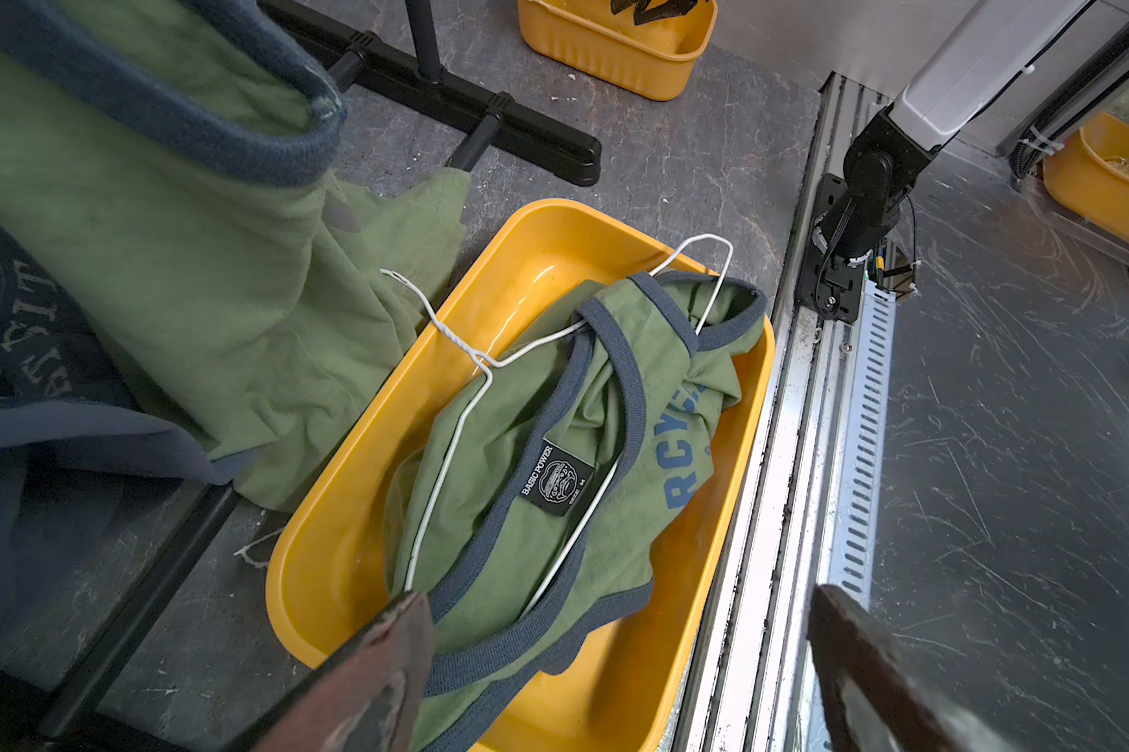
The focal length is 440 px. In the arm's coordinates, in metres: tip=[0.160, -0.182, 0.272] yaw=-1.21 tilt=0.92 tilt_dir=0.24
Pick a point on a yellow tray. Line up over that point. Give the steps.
Yellow tray: at (583, 722)
Spot straight below the gripper: (571, 601)
Offset right in the image ≈ 0.014 m
Offset up in the image ≈ -0.070 m
Image right, in the arm's axes = (cos(yaw), sin(yaw)) = (cos(-1.21), sin(-1.21)) = (0.353, -0.936)
Image up, in the arm's axes = (-sin(yaw), cos(yaw)) = (0.936, 0.353)
Move = offset right · image right + offset up · image up = 0.014 · (0.353, -0.936) + (-0.070) · (0.936, 0.353) = (-0.061, -0.038) m
Goal = tip + move = (0.160, -0.182) + (-0.061, -0.038) = (0.099, -0.220) m
Length of the move = √((-0.061)² + (-0.038)²) = 0.072 m
Lined up before moving (within 0.02 m)? 0.072 ≥ 0.02, so no
